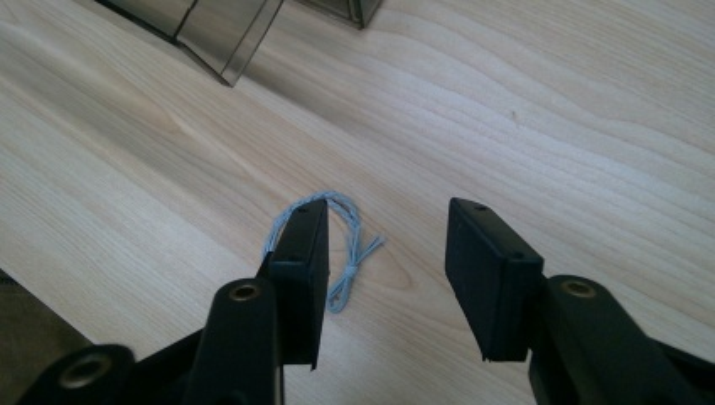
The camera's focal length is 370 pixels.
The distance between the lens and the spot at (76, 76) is 9 in.
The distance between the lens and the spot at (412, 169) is 8 in.
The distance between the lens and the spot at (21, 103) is 9 in.
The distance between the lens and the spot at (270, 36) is 8 in.
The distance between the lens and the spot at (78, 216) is 8 in.
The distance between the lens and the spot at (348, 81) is 8 in.
